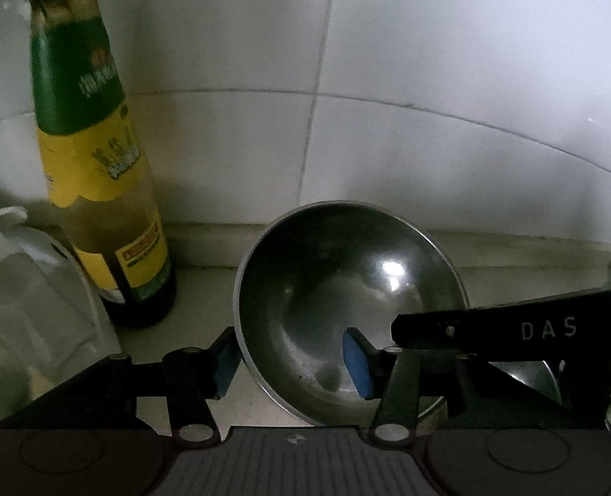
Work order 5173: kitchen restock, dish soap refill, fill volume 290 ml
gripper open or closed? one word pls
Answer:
Open
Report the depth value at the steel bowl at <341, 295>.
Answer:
The steel bowl at <341, 295> lies at roughly 17.5 centimetres from the camera.
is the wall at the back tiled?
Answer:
Yes, the back wall is covered in tiles.
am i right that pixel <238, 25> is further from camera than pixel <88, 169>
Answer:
Yes
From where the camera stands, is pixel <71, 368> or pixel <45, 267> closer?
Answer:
Comparing pixel <71, 368> with pixel <45, 267>, the nearer to the camera is pixel <71, 368>.
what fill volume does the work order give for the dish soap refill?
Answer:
The work order gives a fill volume of 290 ml.
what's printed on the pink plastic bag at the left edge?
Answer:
The bag at the left isn't pink, it's a whitish translucent one.
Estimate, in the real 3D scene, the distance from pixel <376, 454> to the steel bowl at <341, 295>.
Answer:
Pixel <376, 454> and the steel bowl at <341, 295> sit about 12.5 centimetres from each other.
